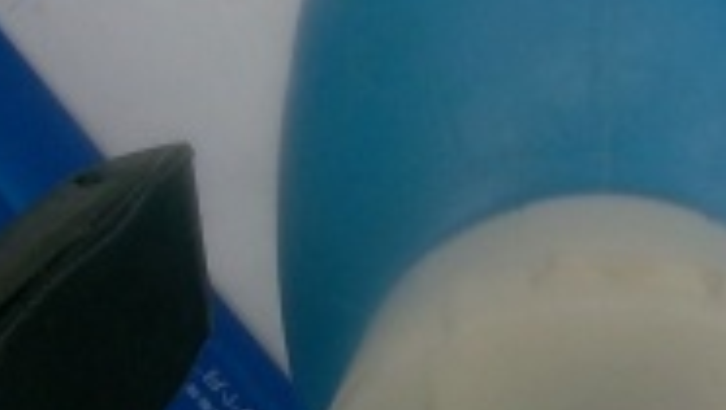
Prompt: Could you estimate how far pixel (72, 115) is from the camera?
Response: About 252 millimeters.

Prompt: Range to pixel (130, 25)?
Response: About 240 millimeters.

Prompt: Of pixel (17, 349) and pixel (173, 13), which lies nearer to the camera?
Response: Pixel (17, 349).

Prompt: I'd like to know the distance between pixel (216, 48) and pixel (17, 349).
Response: About 176 millimeters.

